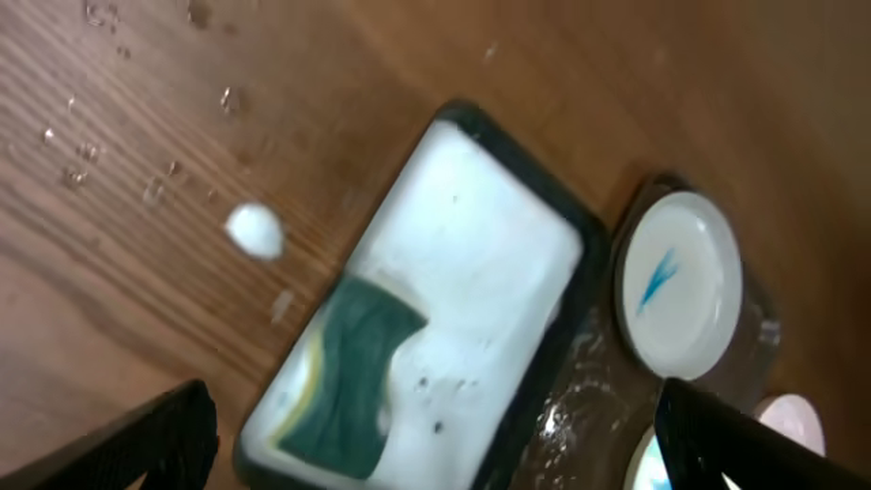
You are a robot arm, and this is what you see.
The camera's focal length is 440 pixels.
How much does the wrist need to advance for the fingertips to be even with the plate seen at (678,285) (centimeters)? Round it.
32cm.
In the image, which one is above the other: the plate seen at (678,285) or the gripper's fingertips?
The plate seen at (678,285).
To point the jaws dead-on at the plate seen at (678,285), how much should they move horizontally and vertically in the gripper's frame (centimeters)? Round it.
Right 25cm / down 16cm.
